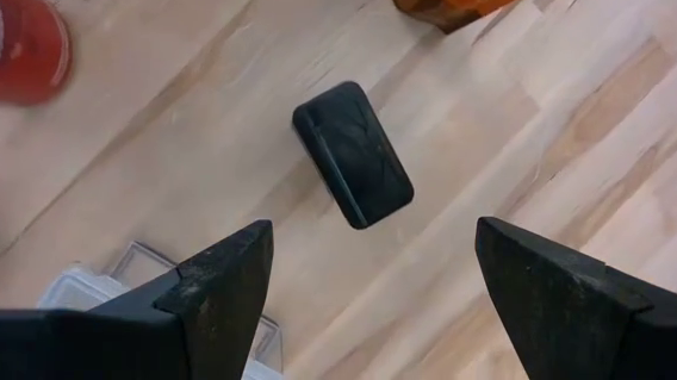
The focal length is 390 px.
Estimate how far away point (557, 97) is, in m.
0.25
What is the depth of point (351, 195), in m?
0.16
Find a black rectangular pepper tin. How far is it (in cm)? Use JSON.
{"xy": [354, 154], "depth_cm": 15.9}
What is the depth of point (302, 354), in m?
0.25
